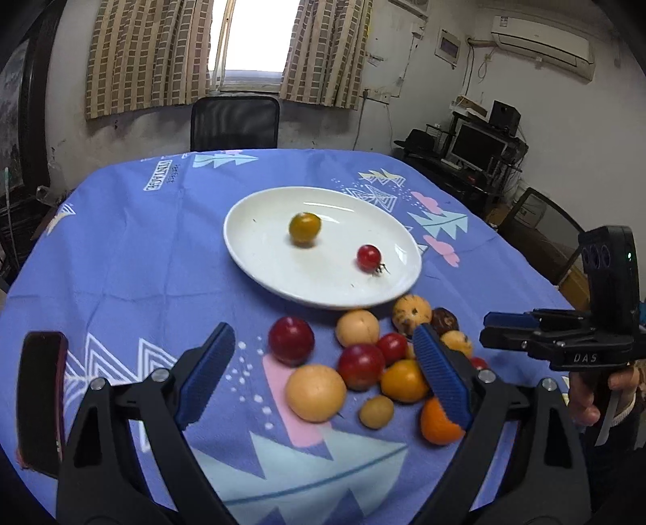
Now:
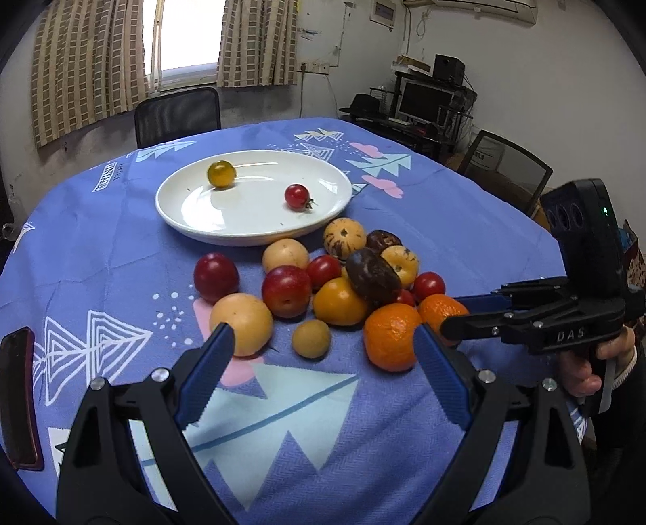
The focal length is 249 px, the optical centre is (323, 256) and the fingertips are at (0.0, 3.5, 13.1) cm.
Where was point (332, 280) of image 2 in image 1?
[402, 361]
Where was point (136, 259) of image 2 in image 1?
[196, 292]
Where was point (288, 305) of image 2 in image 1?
[361, 381]
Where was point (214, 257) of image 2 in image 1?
[293, 322]
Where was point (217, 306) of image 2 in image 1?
[296, 374]
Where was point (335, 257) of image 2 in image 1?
[403, 335]
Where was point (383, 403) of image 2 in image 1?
[426, 470]
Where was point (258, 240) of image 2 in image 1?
[334, 307]
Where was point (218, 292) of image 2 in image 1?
[294, 356]
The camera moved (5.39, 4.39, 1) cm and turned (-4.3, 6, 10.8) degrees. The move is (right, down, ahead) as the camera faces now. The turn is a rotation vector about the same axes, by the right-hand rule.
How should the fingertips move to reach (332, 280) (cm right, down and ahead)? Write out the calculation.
Match in image 1: (402, 361)
Lens distortion: too large to triangulate
Depth by eye ≈ 18.5 cm
Right of the camera = (x − centre x) × depth ÷ focal length = (332 − 323) × 18.5 ÷ 249 = 0.7 cm
Down from the camera = (y − centre y) × depth ÷ focal length = (280 − 256) × 18.5 ÷ 249 = 1.8 cm
From the fingertips = (right, down, depth) − fingertips = (0.7, 1.8, 18.5) − (0.0, 3.5, 13.1) = (0.7, -1.7, 5.4) cm
Is that point where the fingertips would close? no
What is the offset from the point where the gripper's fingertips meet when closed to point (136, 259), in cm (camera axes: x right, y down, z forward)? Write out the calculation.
Match in image 1: (196, 292)
Lens distortion: too large to triangulate
Depth by eye ≈ 21.3 cm
Right of the camera ≈ -20.2 cm
Down from the camera ≈ 0.3 cm
From the fingertips = (right, down, depth) − fingertips = (-20.2, 0.3, 21.3) − (0.0, 3.5, 13.1) = (-20.2, -3.2, 8.2) cm
Is that point where the fingertips would close? no
